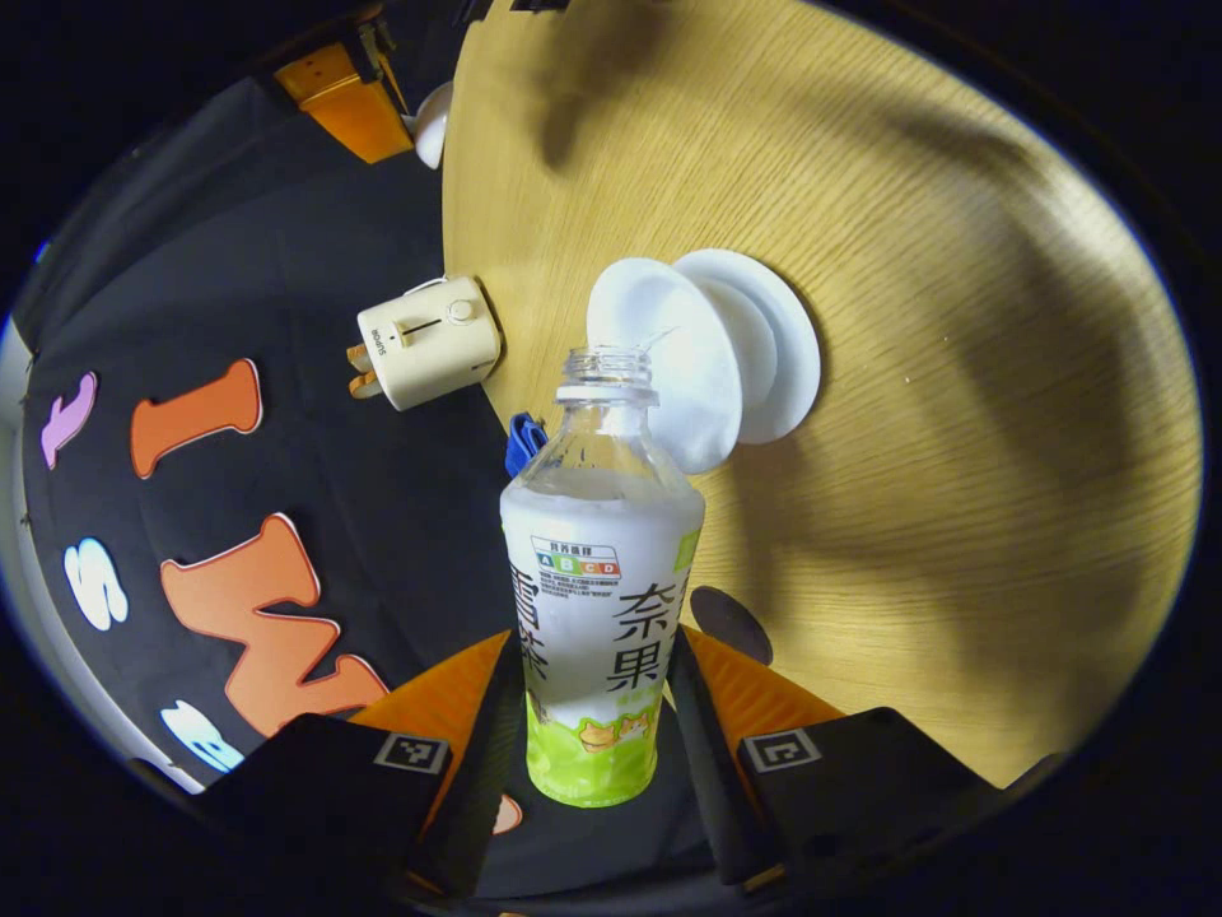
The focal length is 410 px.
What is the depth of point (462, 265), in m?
0.498
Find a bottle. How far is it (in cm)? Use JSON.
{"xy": [598, 501], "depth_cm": 9.8}
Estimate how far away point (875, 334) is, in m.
0.112
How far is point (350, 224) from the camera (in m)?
0.574
